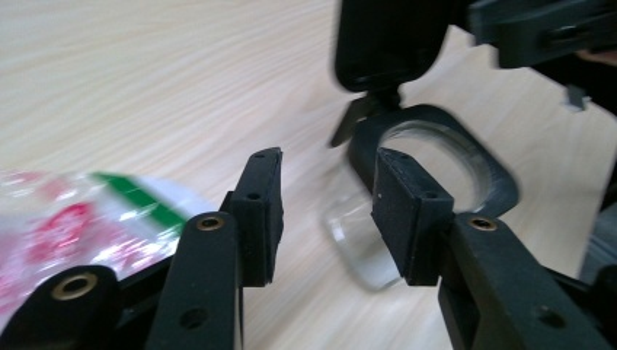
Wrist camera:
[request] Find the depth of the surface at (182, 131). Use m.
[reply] 0.247 metres
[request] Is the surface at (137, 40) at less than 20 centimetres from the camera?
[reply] no
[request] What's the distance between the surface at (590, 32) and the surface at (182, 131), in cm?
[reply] 24.7 centimetres
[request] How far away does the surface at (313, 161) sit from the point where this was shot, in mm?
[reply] 253 millimetres
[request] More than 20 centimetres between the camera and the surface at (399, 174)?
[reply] no
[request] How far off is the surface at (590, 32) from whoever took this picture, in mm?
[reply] 131 millimetres
